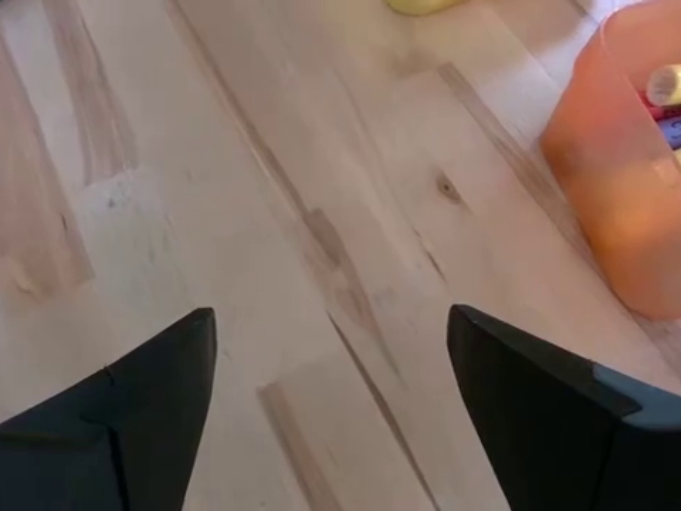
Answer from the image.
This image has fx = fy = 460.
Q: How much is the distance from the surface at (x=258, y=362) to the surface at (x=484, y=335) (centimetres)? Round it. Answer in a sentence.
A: The distance of the surface at (x=258, y=362) from the surface at (x=484, y=335) is about 12 cm.
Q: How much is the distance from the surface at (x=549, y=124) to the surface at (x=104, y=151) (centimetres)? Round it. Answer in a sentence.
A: The distance of the surface at (x=549, y=124) from the surface at (x=104, y=151) is about 23 cm.
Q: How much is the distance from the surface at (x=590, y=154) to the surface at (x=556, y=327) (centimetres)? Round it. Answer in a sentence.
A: The distance of the surface at (x=590, y=154) from the surface at (x=556, y=327) is about 8 cm.
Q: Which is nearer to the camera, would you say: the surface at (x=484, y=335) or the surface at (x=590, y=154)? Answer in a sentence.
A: Of the surface at (x=484, y=335) and the surface at (x=590, y=154), nearest the camera position is the surface at (x=484, y=335).
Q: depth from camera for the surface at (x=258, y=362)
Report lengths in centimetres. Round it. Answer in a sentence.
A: From where the picture was taken, the surface at (x=258, y=362) is about 20 cm away.
